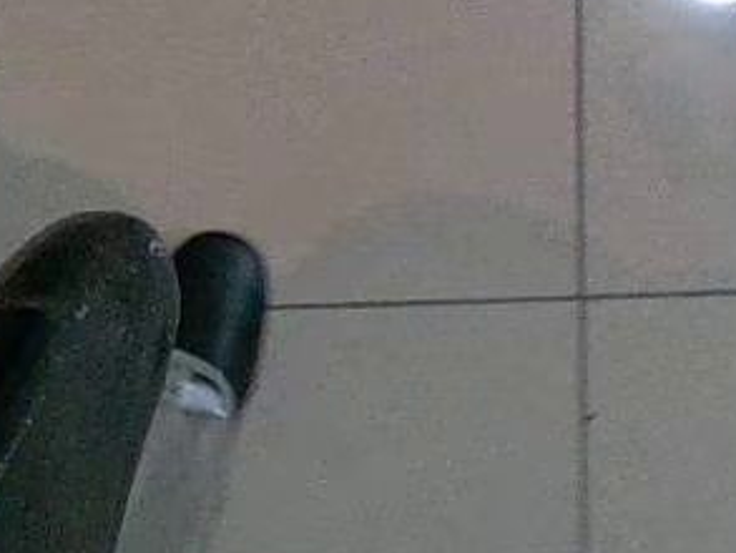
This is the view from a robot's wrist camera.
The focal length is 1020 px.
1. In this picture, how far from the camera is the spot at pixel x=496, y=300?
Around 24.1 inches.
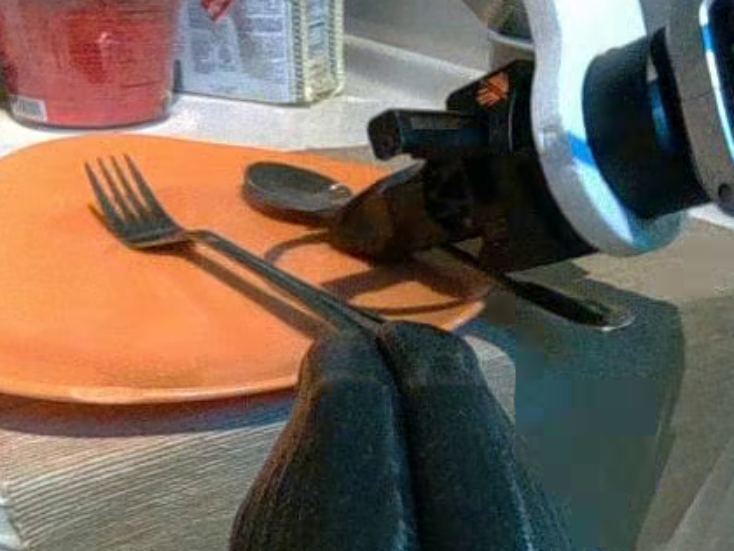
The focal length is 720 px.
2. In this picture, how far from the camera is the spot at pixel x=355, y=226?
Around 10.4 inches.
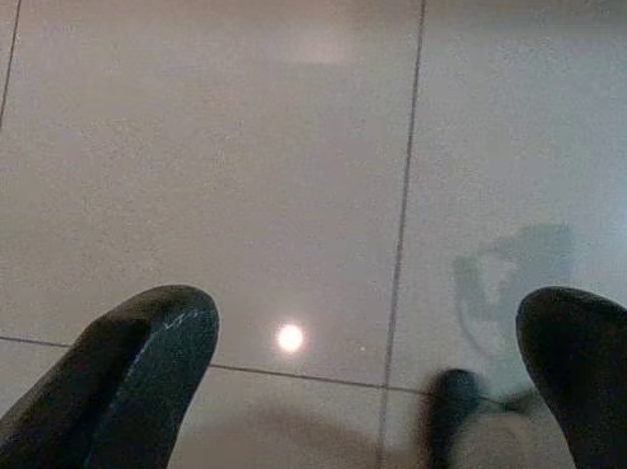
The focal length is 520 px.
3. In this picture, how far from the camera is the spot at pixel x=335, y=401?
Around 24.5 inches.
